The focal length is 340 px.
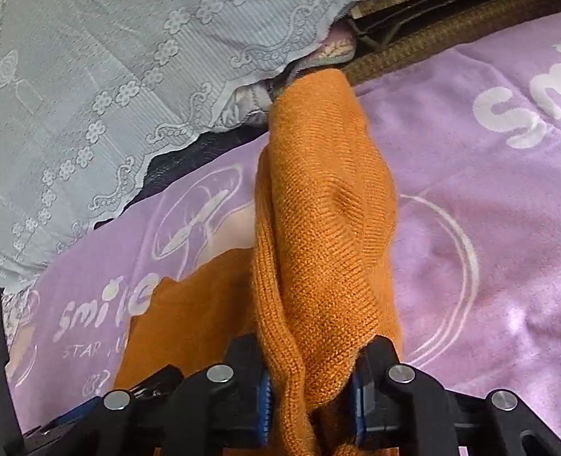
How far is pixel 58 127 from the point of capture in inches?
22.61

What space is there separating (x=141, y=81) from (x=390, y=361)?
0.613 meters

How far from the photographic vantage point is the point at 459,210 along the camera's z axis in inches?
7.89

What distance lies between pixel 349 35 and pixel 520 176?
422mm

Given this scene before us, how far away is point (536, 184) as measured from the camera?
17.1cm

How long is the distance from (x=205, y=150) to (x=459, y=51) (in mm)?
464

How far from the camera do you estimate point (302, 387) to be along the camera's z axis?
0.083m

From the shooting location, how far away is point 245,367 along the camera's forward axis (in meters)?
0.086

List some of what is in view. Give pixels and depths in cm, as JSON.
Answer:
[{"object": "sweater", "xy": [325, 235], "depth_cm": 10.3}, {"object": "blanket", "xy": [556, 262], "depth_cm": 13.5}]

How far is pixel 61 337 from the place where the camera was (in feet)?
1.325

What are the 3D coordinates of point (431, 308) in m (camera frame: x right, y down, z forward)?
(0.081, 0.044, 0.168)

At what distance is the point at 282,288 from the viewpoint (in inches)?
4.02

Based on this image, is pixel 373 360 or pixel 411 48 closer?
pixel 373 360

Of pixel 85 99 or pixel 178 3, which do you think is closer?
pixel 178 3

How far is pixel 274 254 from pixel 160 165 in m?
0.592

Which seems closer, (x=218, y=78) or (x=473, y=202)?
(x=473, y=202)

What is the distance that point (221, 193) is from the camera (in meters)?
0.391

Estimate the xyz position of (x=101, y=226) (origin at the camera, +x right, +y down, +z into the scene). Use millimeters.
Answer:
(-389, -1, 671)
